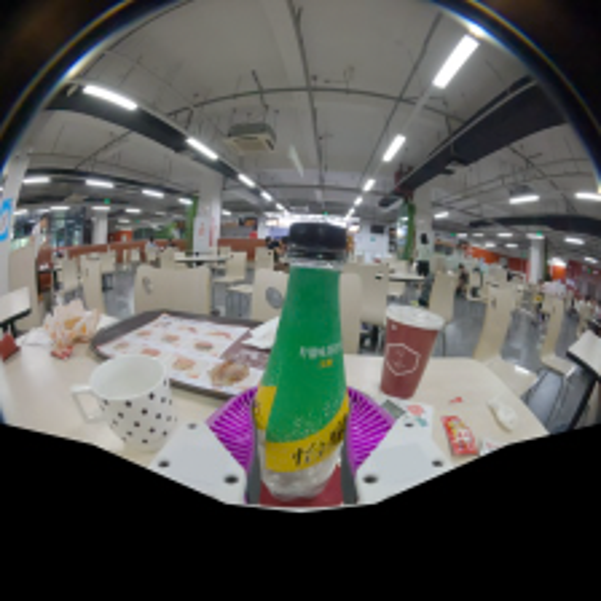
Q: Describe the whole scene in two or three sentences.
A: A wide fisheye view shows a table in a large dining hall, with a green-labelled bottle standing in front between the white parts of a gripper. Around it on the table are a polka-dot mug, a dark tray with a printed paper liner, a purple slatted item, a dark red paper cup and some scraps of packaging. Behind are many pale chairs and tables under a grey ceiling with strip lights.
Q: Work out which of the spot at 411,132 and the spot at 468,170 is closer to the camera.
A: The spot at 411,132.
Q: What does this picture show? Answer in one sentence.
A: It shows a gripper's view of a cafeteria table holding a drink bottle, a mug, a paper cup and a tray, with rows of seats in the background.
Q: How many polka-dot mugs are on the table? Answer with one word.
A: One
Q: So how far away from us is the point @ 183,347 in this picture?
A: Around 41 cm.
